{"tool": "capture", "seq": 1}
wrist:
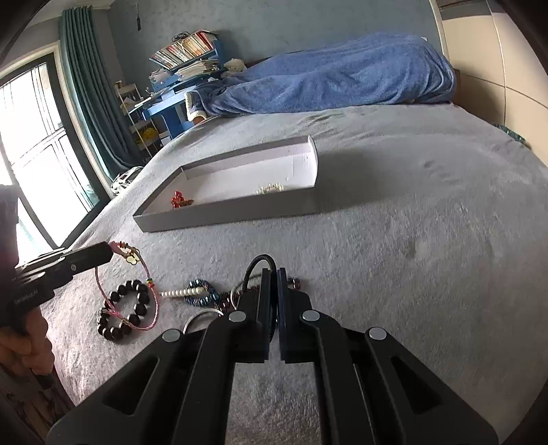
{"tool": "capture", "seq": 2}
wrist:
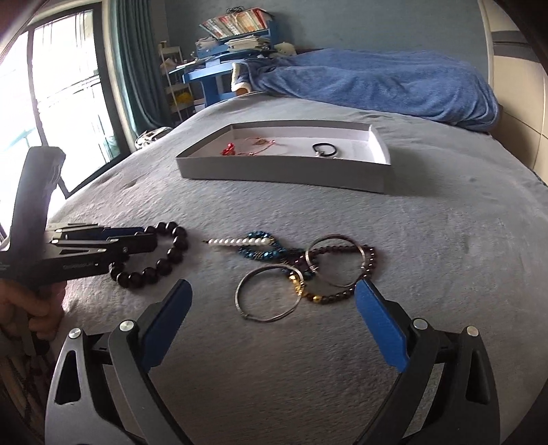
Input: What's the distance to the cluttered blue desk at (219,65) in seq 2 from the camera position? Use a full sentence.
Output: From where the picture was taken, the cluttered blue desk at (219,65) in seq 2 is about 1.23 m away.
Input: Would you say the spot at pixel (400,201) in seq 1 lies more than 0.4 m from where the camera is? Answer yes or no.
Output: No
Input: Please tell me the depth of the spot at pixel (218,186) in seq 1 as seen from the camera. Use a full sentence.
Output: The distance between the lens and the spot at pixel (218,186) in seq 1 is 0.37 m.
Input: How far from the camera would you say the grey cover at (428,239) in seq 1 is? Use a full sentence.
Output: The distance from the camera to the grey cover at (428,239) in seq 1 is 0.17 m.
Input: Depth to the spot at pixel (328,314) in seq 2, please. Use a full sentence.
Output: Looking through the camera, the spot at pixel (328,314) in seq 2 is about 0.12 m away.
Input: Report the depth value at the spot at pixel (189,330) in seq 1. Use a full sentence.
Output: The spot at pixel (189,330) in seq 1 lies at roughly 0.16 m from the camera.
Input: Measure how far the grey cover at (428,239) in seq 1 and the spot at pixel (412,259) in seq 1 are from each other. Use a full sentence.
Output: The distance separating the grey cover at (428,239) in seq 1 and the spot at pixel (412,259) in seq 1 is roughly 0.03 m.
